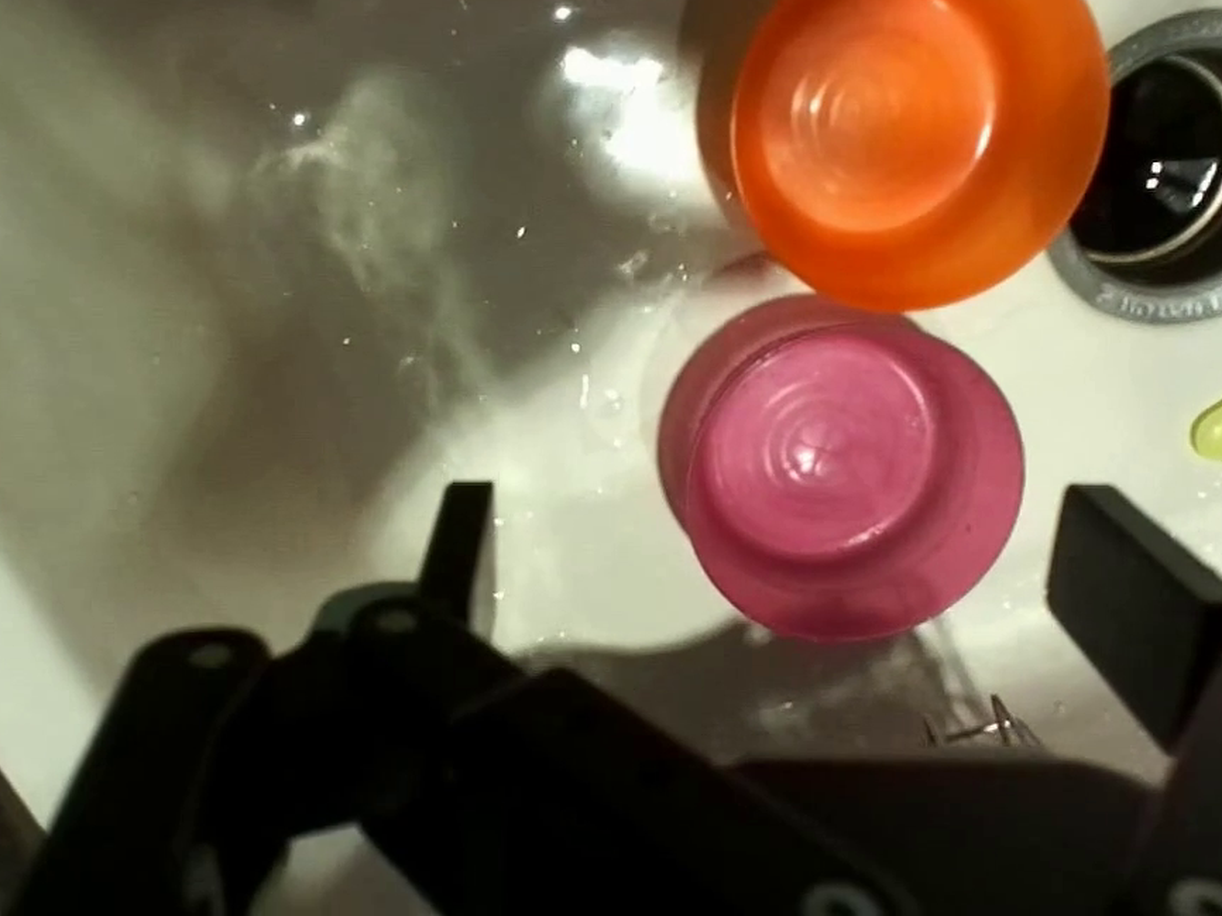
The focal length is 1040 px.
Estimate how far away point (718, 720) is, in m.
0.42
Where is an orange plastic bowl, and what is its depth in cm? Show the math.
Pixel: (919, 112)
Opposite edges: (771, 8), (1067, 219)
Apparent size = sqrt((1067 - 771)^2 + (219 - 8)^2) = 364 px
True size ≈ 11.2 cm
Distance from the camera = focal length * true size / apparent size = 1040 * 11.2 / 364 = 32.0 cm
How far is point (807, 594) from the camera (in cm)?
38.4
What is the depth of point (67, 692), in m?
0.24
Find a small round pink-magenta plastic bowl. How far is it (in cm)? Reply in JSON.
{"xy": [834, 465], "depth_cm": 38.5}
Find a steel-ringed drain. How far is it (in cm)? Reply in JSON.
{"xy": [1208, 175], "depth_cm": 37.7}
